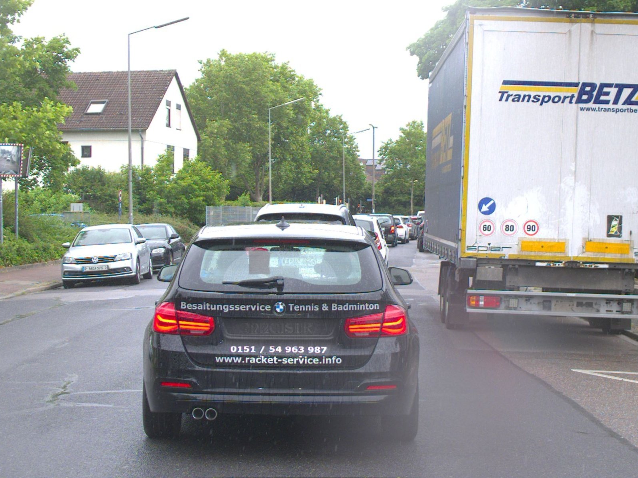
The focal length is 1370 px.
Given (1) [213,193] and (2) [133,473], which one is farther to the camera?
(1) [213,193]

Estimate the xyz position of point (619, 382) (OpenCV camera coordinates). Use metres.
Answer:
(2.84, 1.36, 13.00)

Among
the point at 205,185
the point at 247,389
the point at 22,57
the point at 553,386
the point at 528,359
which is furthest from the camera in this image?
the point at 205,185

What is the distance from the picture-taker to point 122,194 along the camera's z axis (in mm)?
69658

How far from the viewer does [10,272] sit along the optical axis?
35.1 m

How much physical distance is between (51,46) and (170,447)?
110 feet

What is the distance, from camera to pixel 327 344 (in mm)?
7993

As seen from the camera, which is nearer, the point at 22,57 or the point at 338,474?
the point at 338,474

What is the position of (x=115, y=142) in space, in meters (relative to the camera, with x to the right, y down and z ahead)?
(-11.61, -5.47, 77.86)

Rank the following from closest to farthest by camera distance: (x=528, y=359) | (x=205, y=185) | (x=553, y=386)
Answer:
(x=553, y=386) → (x=528, y=359) → (x=205, y=185)

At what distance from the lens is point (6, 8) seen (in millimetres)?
38851

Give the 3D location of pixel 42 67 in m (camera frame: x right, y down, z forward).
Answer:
(-8.13, -5.01, 40.01)

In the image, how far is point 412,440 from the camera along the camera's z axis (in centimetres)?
841

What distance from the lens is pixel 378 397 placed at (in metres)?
7.78

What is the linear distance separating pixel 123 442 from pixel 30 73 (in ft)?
133

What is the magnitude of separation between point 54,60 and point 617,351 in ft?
111

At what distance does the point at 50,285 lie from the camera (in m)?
30.5

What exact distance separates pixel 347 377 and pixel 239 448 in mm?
772

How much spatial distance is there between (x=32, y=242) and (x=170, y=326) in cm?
3084

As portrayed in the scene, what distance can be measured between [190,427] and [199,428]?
65 cm

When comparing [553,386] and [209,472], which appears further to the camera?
[553,386]

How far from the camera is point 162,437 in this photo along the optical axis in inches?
315

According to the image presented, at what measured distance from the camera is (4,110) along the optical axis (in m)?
39.2
